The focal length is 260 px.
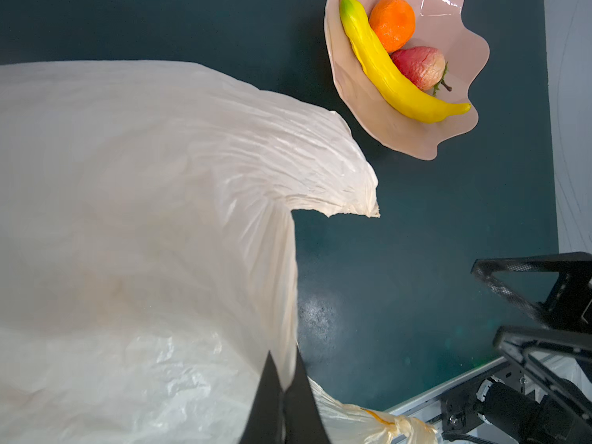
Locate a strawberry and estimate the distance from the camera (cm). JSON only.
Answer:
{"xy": [419, 67], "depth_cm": 32.7}

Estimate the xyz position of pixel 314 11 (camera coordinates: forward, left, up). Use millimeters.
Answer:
(316, -22, 239)

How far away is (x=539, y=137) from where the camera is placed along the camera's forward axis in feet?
1.70

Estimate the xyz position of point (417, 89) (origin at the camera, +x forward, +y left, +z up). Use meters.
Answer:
(0.334, -0.150, 0.155)

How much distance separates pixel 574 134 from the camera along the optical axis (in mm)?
528

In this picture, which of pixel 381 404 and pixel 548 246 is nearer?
pixel 381 404

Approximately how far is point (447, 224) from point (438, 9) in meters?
0.28

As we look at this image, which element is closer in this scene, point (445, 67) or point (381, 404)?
point (445, 67)

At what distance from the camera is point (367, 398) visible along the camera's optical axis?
0.38 m

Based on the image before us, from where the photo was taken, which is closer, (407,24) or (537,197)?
(407,24)

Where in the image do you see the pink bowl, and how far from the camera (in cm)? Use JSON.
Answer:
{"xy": [456, 59], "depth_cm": 36.2}

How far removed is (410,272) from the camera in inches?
15.73

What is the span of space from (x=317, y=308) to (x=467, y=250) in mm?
277

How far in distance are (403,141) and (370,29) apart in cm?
12.4

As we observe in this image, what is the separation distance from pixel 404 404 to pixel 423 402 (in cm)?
3.6

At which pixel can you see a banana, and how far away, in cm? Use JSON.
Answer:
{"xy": [386, 75], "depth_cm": 31.9}

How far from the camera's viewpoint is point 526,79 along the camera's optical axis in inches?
19.61

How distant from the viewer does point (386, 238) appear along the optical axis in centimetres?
37.9

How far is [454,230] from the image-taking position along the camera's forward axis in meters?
0.43

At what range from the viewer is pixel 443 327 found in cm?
43.1
